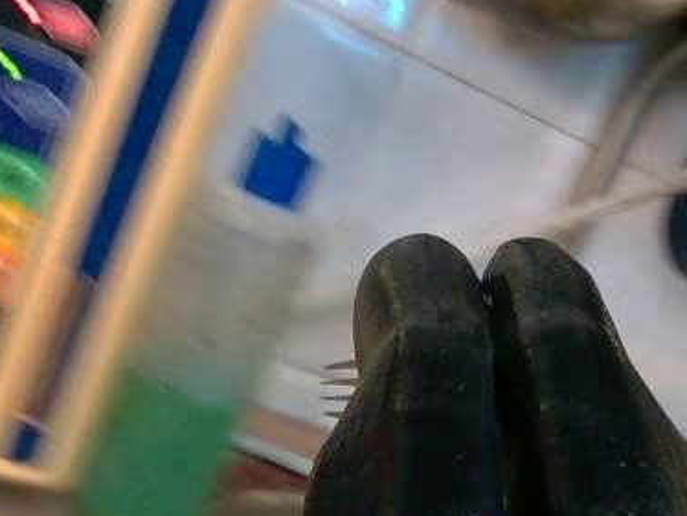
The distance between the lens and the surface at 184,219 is 31.5 cm.
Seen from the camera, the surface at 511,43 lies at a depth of 51.0 cm.
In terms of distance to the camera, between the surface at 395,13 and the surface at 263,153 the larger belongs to the surface at 395,13.
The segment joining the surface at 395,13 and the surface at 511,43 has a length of 8.6 cm.
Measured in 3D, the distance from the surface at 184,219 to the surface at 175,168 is 2.3 cm.
